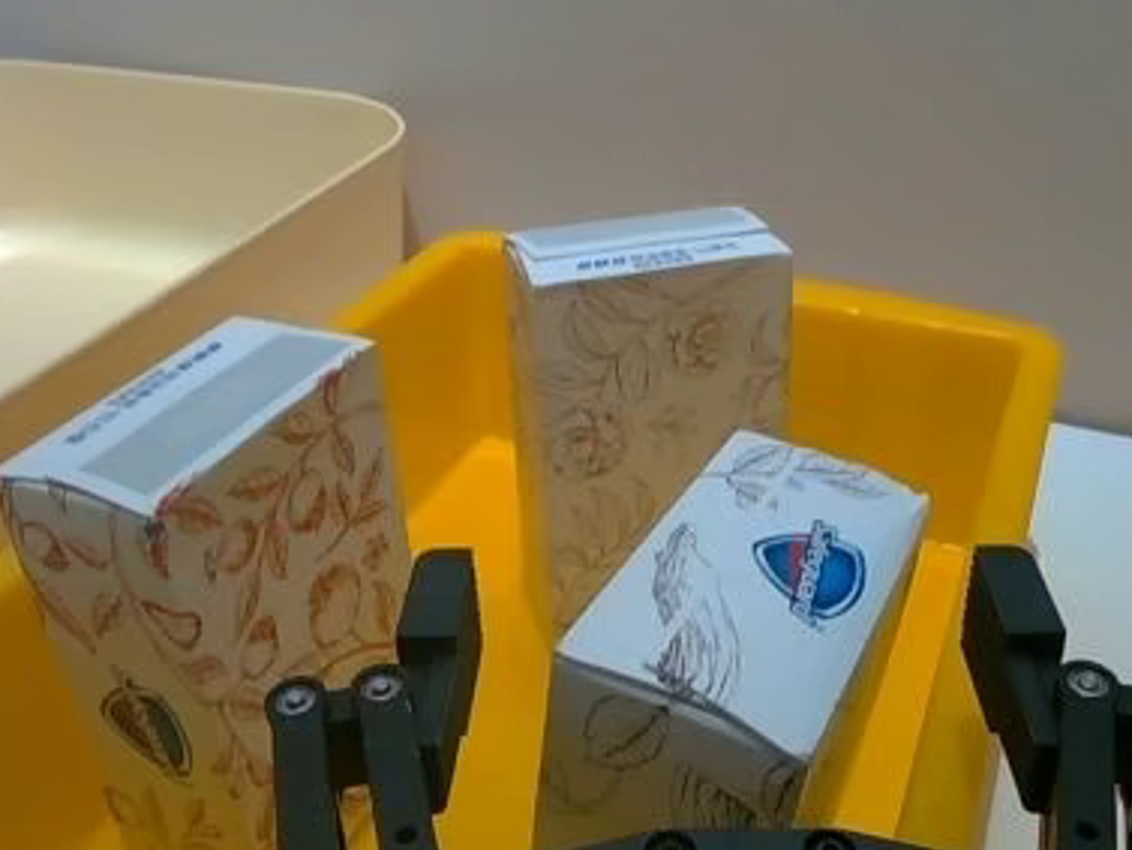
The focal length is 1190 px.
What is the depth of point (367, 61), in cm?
44.1
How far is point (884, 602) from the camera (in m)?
0.17
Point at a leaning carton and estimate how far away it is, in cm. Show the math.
Position in the image: (737, 611)
Edges: (592, 600), (836, 717)
Size in pixels = sqrt((836 - 592)**2 + (717 - 600)**2) = 271 px
Physical size ~ 3.5 cm
Depth = focal length * physical size / size in pixels = 1190 * 3.5 / 271 = 15.4 cm
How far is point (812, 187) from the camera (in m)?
0.40
